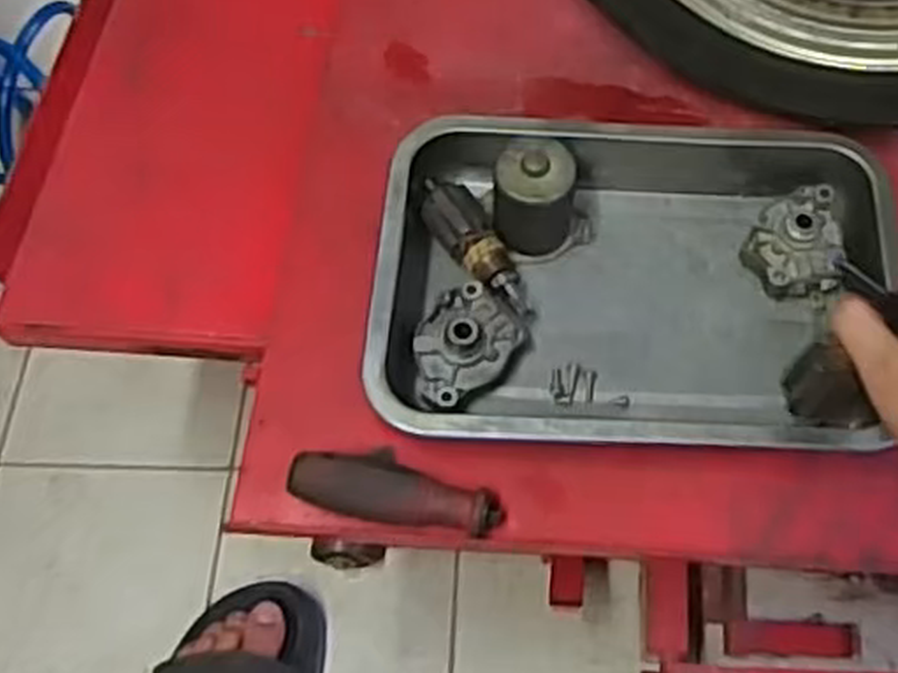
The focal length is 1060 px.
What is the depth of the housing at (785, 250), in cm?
67.2
